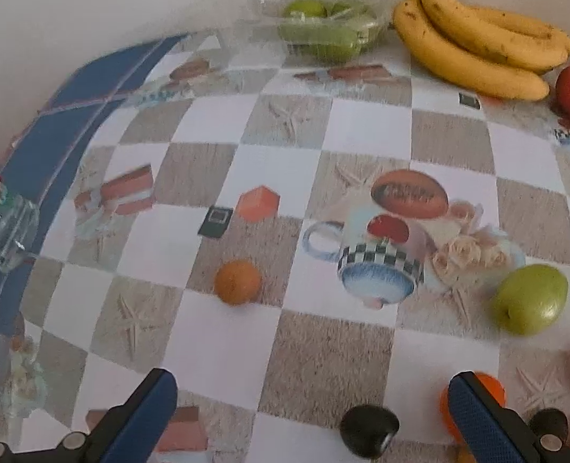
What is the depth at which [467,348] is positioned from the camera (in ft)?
0.509

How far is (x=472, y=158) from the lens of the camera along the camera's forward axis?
21.7 cm

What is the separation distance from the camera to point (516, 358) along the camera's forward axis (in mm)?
145

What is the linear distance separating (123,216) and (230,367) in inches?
6.16

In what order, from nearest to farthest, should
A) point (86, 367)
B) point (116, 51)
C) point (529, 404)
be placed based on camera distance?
point (529, 404) < point (86, 367) < point (116, 51)

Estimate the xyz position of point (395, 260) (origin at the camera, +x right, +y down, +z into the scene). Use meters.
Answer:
(0.067, 0.017, 0.190)

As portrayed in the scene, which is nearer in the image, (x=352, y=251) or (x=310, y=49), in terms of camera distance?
(x=352, y=251)

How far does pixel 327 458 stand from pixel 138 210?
22.4cm

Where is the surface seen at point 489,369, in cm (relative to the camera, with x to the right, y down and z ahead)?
(11.6, 7.5, 14.6)

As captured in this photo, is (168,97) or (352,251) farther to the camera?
(168,97)

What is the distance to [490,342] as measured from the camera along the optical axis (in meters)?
0.154

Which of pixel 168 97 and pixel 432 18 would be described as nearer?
pixel 432 18

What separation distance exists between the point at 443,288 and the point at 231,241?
139 millimetres

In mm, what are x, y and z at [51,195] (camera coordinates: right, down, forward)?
(-259, -49, 293)

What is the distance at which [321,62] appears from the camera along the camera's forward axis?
0.311 metres

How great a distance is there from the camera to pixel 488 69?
234 mm

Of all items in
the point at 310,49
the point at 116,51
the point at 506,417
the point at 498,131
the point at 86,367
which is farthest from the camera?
the point at 116,51

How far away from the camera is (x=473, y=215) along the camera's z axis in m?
0.195

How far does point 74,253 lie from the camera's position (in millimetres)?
242

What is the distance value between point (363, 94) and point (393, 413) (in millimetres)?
252

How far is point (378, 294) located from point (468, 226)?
0.262 ft

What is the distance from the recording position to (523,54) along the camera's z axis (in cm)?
21.1

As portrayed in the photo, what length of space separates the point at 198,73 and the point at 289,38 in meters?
0.112
